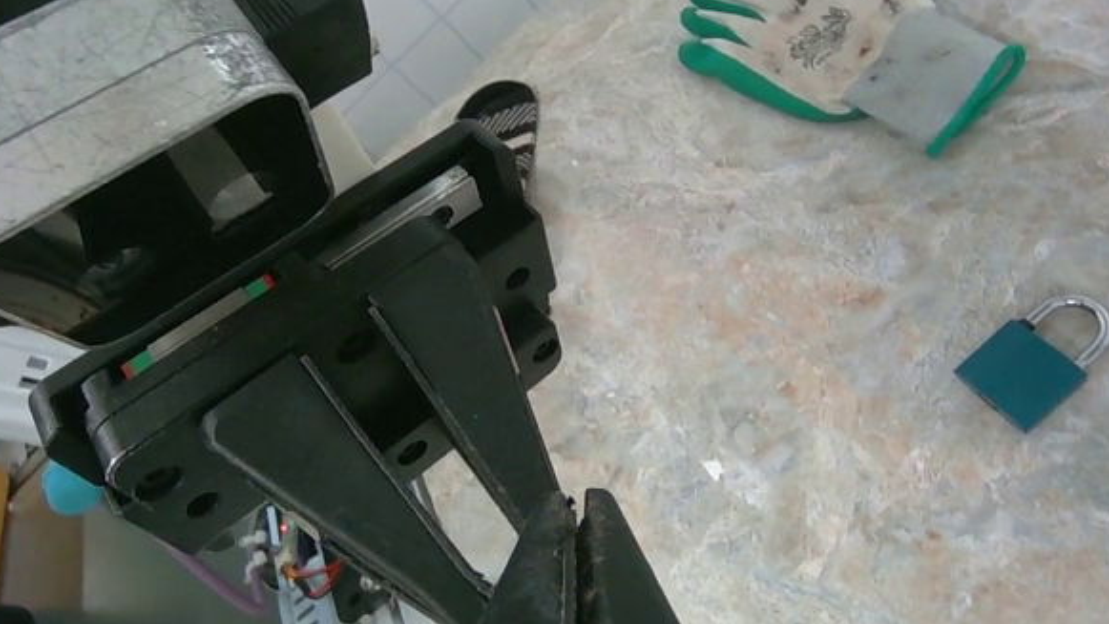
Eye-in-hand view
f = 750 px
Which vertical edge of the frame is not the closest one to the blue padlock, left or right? Left
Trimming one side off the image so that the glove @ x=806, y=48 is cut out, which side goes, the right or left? Right
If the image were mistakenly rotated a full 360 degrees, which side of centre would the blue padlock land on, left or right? Right
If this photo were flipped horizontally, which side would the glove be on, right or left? Left
